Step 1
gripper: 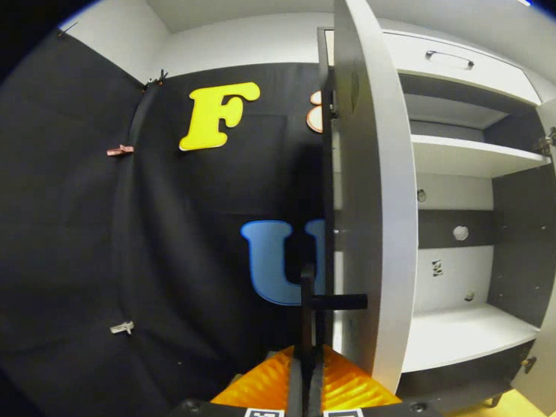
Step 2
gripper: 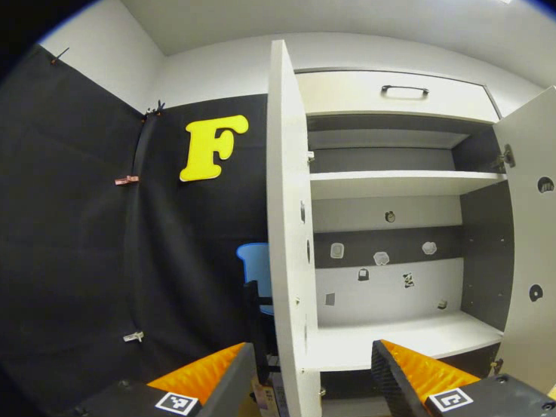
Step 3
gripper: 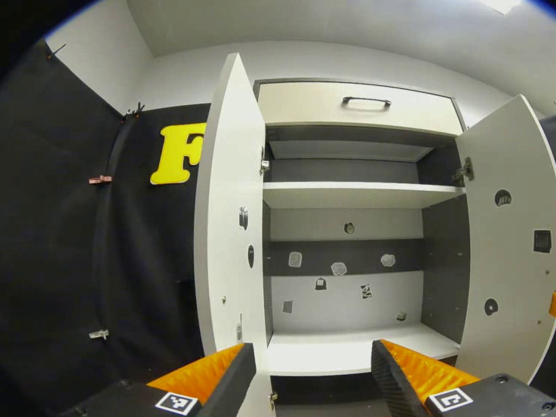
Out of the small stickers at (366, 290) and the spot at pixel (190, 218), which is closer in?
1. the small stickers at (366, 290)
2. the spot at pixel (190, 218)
1
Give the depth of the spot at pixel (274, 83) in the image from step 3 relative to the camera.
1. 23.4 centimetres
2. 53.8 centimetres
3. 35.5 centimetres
2
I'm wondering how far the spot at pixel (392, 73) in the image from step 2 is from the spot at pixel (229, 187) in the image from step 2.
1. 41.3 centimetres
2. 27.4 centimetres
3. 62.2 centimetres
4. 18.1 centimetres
3
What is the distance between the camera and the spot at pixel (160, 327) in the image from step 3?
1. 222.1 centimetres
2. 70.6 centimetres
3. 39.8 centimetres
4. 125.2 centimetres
2
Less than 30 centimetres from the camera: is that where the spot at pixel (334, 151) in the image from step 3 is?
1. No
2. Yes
1
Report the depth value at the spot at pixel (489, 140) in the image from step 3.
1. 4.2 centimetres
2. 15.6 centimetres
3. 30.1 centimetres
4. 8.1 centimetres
3
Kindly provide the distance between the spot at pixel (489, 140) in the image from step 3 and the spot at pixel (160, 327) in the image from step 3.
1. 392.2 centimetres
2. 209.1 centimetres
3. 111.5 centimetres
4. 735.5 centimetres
3
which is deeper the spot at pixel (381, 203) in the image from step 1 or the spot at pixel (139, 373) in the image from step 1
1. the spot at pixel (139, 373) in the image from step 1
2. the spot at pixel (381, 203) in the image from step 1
1
